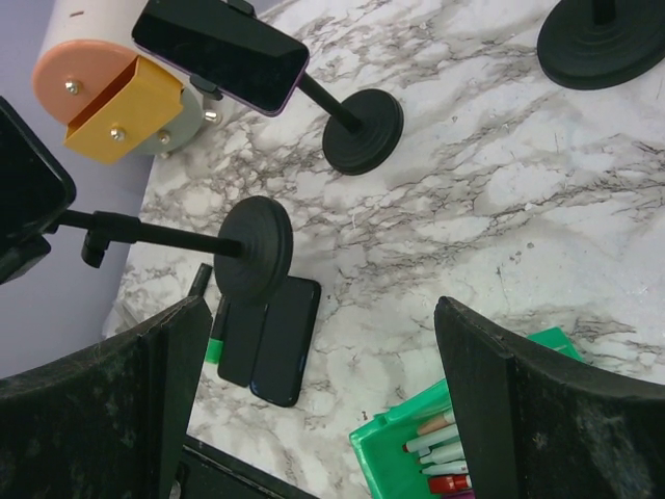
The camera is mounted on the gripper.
Looking at this image, is the black metal stand at [366, 125] placed to the right or the left of the black phone at [37, 189]? Answer: right
depth relative to the camera, the black phone at [37, 189] vs the black metal stand at [366, 125]: farther or closer? Answer: closer
